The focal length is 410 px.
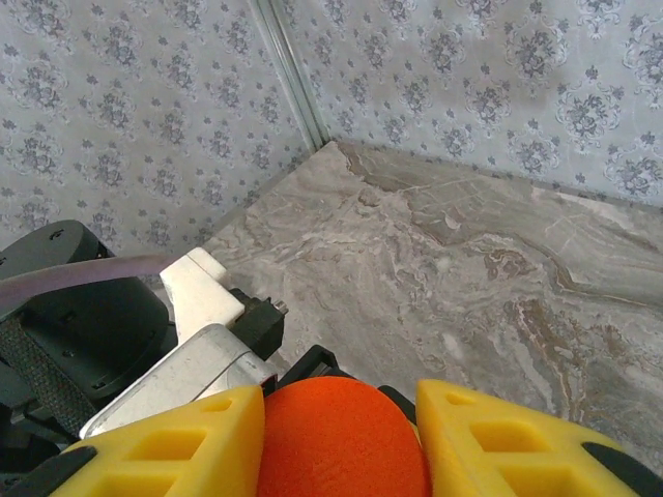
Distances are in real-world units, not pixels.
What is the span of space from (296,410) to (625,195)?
51.4 cm

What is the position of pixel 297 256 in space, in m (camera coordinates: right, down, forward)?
(-0.049, 0.010, 0.572)

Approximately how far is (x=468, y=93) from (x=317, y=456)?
1.747 feet

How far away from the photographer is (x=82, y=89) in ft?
1.780

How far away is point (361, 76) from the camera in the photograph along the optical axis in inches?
25.17

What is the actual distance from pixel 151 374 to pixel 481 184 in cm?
53.6

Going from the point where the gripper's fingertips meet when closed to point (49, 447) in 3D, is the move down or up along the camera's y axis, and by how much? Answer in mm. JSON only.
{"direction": "down", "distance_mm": 54}

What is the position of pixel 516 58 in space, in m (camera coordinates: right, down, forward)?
(0.204, -0.212, 0.446)

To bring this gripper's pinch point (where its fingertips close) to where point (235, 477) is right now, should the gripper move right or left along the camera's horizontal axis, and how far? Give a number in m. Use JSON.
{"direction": "left", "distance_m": 0.018}

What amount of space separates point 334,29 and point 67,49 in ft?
1.200

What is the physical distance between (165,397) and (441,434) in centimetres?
6.3

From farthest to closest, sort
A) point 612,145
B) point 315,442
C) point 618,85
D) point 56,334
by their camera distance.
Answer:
1. point 612,145
2. point 618,85
3. point 56,334
4. point 315,442

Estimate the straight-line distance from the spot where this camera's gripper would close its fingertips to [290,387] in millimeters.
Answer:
11

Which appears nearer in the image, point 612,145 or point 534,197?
point 612,145

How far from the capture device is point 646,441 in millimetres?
297

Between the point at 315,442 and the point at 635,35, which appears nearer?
the point at 315,442

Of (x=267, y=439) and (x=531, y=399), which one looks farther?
(x=531, y=399)

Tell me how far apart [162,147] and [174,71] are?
0.116 metres

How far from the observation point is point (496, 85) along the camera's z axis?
484 mm

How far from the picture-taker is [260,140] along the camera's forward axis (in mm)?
754

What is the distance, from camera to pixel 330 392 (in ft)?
0.298

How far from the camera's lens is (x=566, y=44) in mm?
402

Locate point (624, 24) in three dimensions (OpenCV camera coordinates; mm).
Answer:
(262, -202, 360)

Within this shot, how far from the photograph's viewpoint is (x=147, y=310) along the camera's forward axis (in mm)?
182

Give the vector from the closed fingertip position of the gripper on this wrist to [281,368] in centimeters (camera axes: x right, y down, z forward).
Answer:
(-5.8, 9.6, 35.3)

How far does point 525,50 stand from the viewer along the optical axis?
0.433 metres

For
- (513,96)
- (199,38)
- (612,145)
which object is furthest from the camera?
(199,38)
